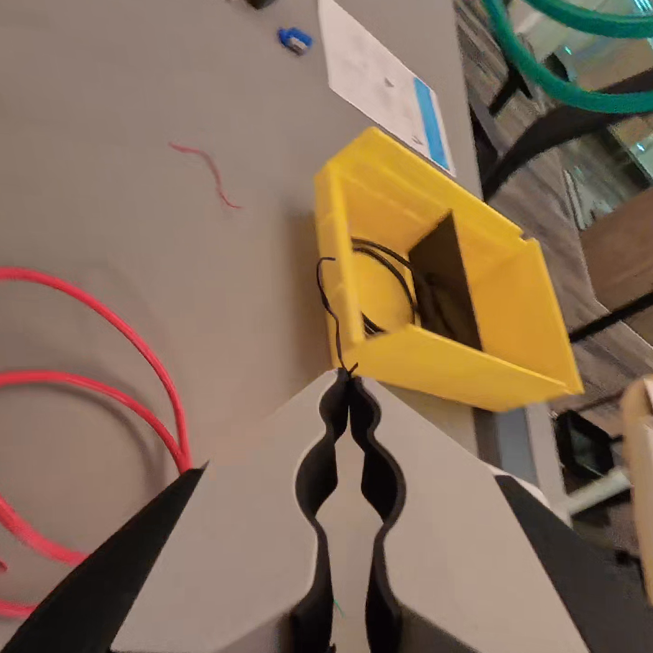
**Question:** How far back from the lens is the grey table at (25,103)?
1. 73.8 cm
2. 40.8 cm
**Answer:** 2.

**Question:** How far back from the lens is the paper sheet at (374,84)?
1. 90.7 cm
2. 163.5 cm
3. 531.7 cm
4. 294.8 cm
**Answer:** 1.

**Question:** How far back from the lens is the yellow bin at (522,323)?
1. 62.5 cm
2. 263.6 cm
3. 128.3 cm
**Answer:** 1.

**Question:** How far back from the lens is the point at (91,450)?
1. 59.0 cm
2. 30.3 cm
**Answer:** 2.

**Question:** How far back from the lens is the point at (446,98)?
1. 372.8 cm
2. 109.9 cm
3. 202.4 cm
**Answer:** 2.

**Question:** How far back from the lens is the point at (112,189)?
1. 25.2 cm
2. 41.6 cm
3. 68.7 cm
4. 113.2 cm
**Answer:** 2.

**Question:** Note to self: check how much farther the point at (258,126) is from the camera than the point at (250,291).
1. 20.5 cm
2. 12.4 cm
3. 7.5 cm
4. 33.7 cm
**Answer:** 2.

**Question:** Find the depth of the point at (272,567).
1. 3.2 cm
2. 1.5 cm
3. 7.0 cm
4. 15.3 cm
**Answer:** 3.

